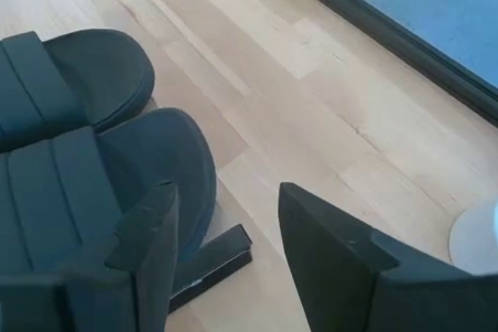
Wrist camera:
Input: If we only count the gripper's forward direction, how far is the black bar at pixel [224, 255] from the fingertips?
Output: roughly 180 mm
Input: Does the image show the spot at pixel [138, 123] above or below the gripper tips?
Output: above
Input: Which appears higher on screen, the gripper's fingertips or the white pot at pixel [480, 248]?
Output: the gripper's fingertips
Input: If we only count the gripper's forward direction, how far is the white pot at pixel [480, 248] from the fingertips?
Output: roughly 124 mm
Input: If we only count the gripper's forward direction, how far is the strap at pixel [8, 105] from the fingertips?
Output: roughly 78 mm
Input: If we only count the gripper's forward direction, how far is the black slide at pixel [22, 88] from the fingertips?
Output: roughly 85 mm
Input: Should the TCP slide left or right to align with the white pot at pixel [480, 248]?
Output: right
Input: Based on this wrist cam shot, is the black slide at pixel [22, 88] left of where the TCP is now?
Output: yep
